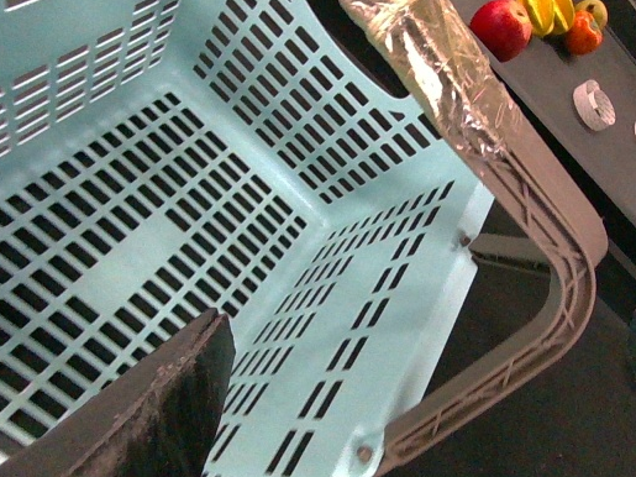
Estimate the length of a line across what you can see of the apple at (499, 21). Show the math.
Physical size ≈ 9.4 cm
Edge pixels: (483, 5), (524, 46)
Apparent size = √((524 − 483)² + (46 − 5)²) = 58 px
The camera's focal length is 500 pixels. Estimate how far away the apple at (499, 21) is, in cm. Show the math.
Distance from the camera = focal length × physical size / apparent size = 500 × 9.4 / 58 = 81.0 cm
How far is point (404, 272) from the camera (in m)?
0.321
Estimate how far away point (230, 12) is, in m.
0.383
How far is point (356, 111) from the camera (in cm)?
39.9
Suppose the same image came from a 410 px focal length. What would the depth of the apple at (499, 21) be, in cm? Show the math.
Distance from the camera = focal length × physical size / apparent size = 410 × 9.4 / 58 = 66.4 cm
